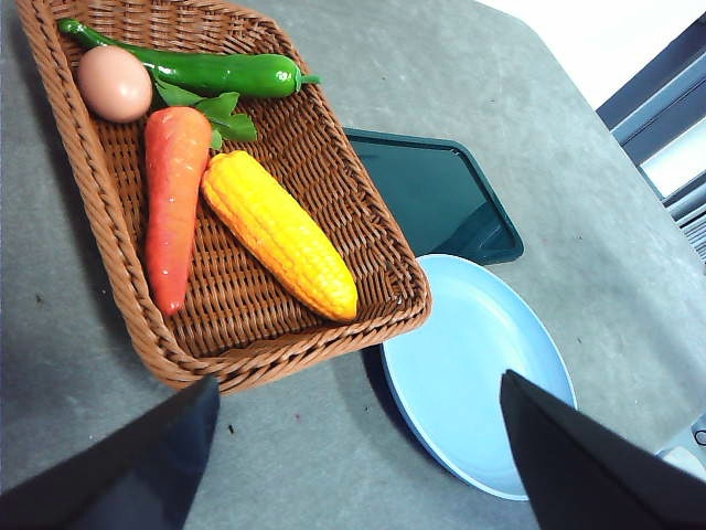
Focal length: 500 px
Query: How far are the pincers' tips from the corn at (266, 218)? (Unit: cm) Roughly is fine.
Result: I'd put it at 21 cm.
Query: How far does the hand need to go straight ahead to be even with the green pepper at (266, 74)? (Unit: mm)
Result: Something like 300 mm.
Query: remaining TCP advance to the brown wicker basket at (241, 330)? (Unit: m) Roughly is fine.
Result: About 0.17 m, forward only.
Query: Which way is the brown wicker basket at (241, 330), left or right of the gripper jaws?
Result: Left for the brown wicker basket at (241, 330).
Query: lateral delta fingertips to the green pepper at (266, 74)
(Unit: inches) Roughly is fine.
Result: I'd say 3 in to the left.
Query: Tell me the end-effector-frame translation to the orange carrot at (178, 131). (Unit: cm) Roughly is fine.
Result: The fingertips will meet the orange carrot at (178, 131) after a gripper-frame move of 12 cm to the left, 4 cm up and 22 cm forward.
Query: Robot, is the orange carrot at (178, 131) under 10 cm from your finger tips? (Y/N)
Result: N
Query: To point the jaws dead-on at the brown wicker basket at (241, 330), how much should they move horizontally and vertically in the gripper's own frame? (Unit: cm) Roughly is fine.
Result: You'd move 8 cm to the left and 8 cm down.
